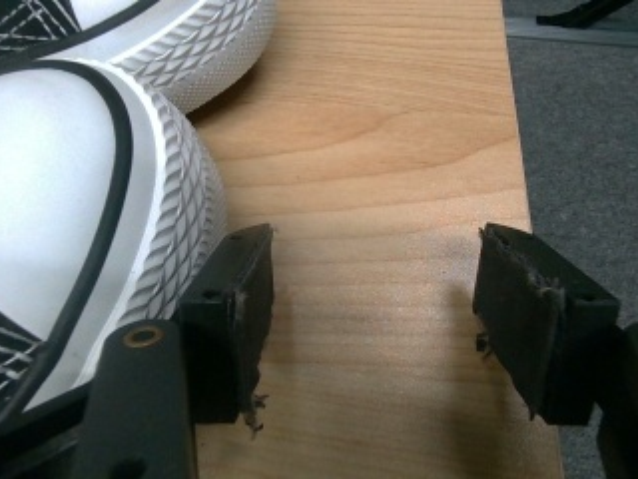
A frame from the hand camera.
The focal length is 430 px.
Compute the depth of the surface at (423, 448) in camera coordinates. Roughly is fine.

9cm

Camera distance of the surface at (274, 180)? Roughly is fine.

13cm

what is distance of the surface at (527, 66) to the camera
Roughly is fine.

106cm

